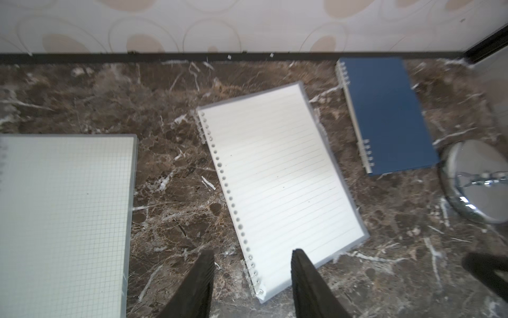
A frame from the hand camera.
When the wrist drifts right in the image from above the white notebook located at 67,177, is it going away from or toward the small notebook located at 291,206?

toward

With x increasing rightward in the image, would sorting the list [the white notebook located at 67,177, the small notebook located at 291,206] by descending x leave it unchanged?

no

